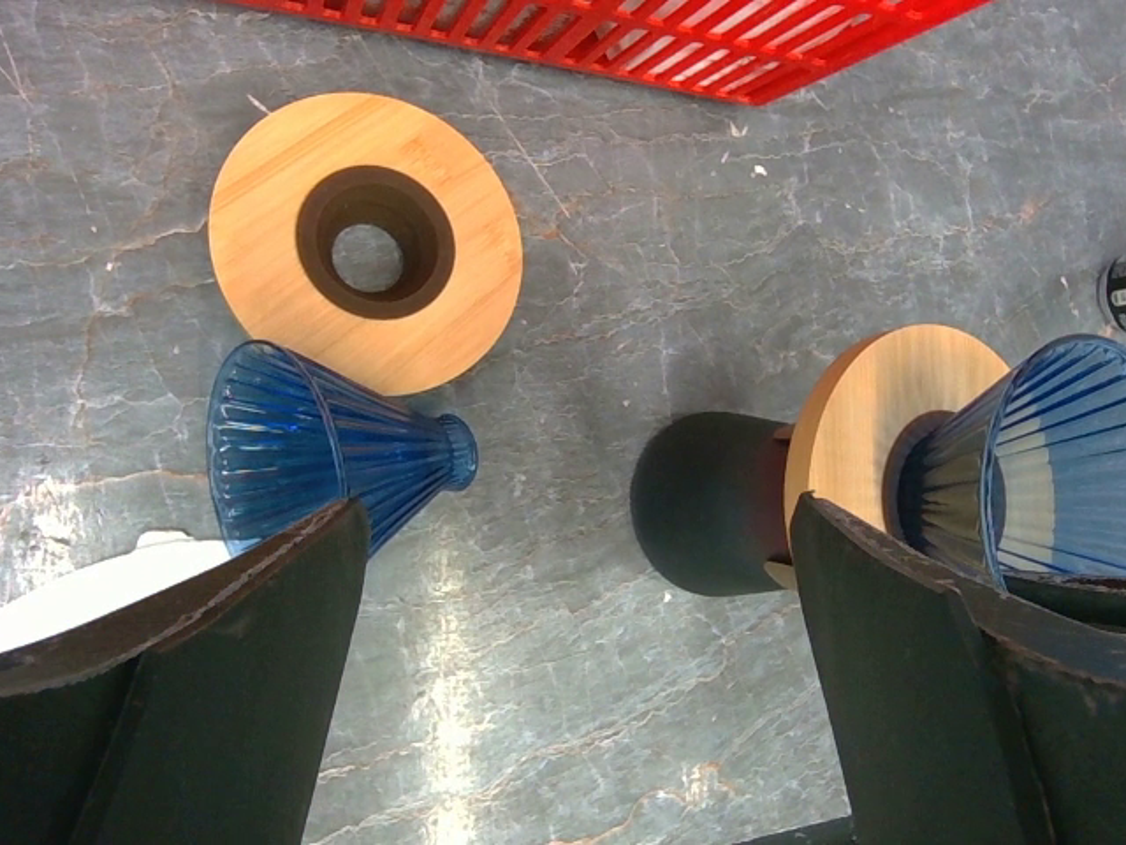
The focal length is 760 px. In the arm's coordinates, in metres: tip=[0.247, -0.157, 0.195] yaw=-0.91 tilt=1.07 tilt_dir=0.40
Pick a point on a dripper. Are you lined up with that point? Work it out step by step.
Dripper: at (1089, 476)
Where the gripper would land if lowered straight down: (409, 521)
Error right in the picture ≈ 0.201 m
Error up in the picture ≈ 0.015 m
Picture right, in the arm's axes = (cos(yaw), sin(yaw)) = (cos(-0.91), sin(-0.91)) = (0.614, -0.790)
Picture up, in the arm's axes = (-sin(yaw), cos(yaw)) = (0.790, 0.614)
Move = error right × picture right + error up × picture up = 0.201 × (0.614, -0.790) + 0.015 × (0.790, 0.614) = (0.135, -0.150) m
Target = tip + move = (0.247, -0.157) + (0.135, -0.150) = (0.382, -0.307) m
Length of the move = √(0.135² + (-0.150)²) = 0.202 m
Lined up (within 0.02 m)? 0.202 ≥ 0.02, so no
